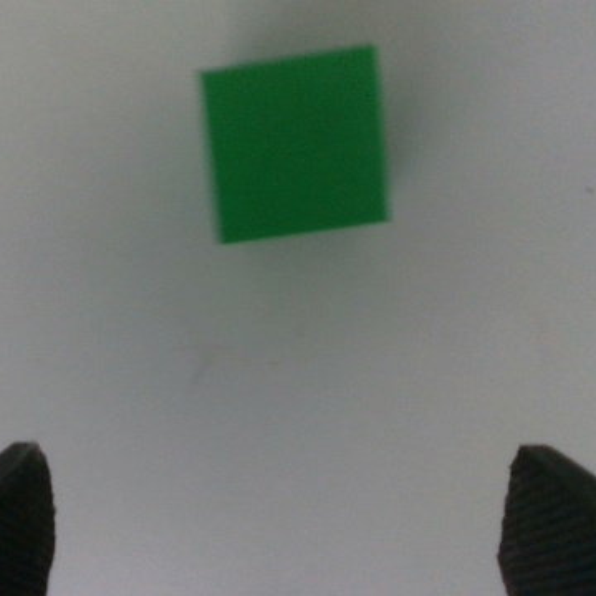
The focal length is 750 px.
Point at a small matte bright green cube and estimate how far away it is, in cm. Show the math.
Pixel: (292, 108)
Edges: (287, 58), (306, 231)
Size in pixels = √((306 - 287)² + (231 - 58)²) = 174 px
Actual size ≈ 4.6 cm
Depth = focal length · actual size / size in pixels = 750 · 4.6 / 174 = 19.8 cm
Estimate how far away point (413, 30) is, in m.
0.24
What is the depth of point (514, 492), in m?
0.11
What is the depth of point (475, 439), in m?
0.27
